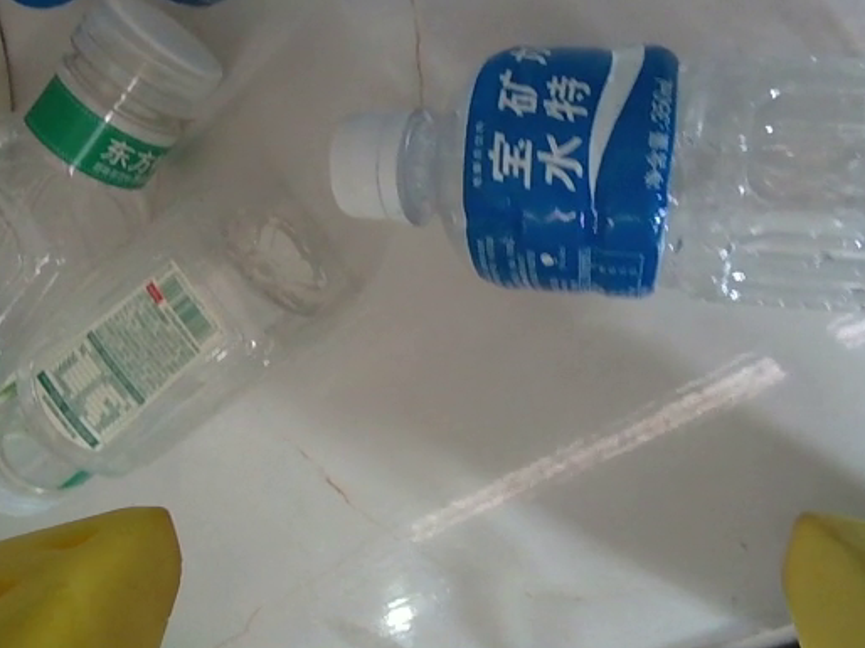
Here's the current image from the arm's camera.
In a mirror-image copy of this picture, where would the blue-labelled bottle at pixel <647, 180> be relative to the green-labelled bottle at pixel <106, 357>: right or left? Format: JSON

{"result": "left"}

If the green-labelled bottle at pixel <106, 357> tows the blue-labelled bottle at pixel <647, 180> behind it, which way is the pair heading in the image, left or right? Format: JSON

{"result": "left"}

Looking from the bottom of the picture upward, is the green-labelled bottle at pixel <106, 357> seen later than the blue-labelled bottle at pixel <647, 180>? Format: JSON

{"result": "no"}

